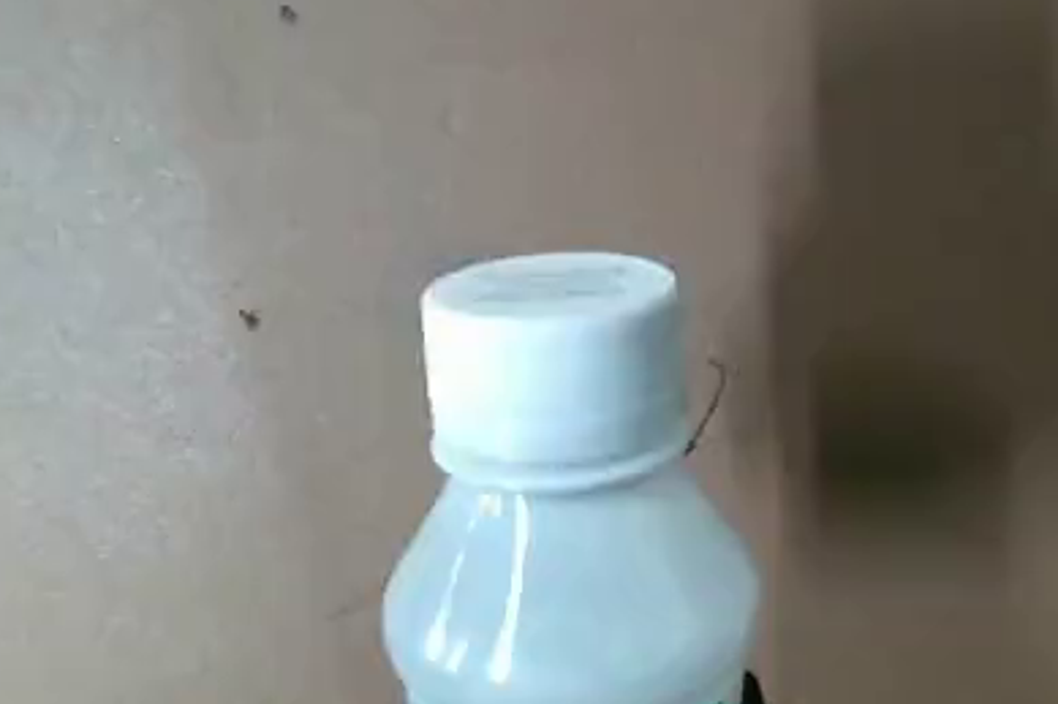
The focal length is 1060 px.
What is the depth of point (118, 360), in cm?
19.8
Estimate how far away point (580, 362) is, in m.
0.104
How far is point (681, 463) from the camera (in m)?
0.117
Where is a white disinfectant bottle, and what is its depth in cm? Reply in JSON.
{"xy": [572, 593], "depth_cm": 10.7}
